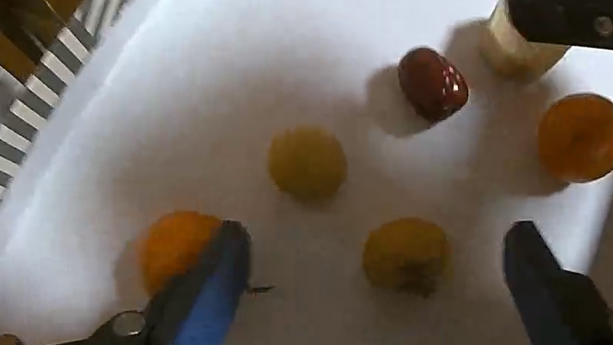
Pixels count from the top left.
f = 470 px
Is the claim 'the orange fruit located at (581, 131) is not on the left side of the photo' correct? yes
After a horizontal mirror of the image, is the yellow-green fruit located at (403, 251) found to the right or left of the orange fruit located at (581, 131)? right
